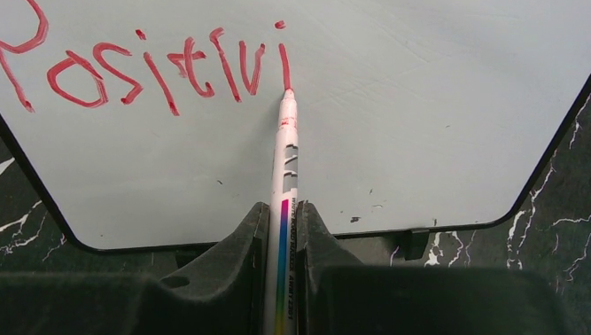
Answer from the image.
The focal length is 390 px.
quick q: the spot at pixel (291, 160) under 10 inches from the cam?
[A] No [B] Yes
B
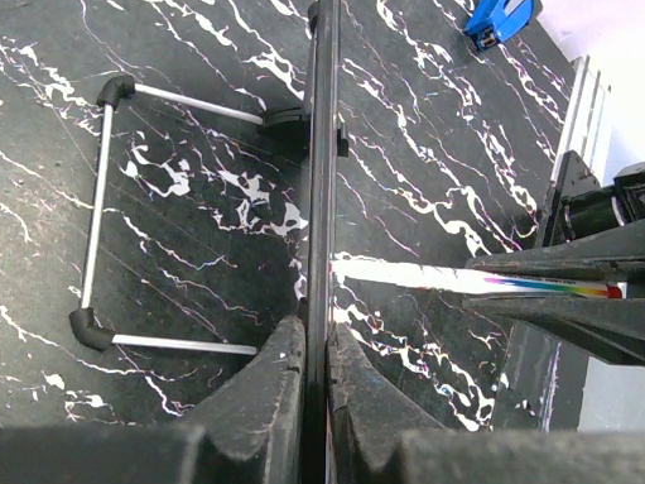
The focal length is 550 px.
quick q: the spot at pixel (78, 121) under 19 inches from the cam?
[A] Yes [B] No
A
